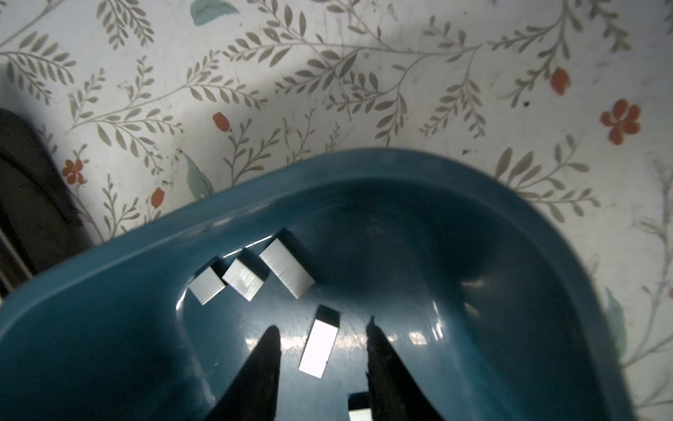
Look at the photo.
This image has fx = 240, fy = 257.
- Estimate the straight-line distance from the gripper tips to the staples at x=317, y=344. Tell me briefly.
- 2.4 centimetres away.
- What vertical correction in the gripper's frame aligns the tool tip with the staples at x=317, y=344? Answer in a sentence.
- The gripper should go 2.1 centimetres down.
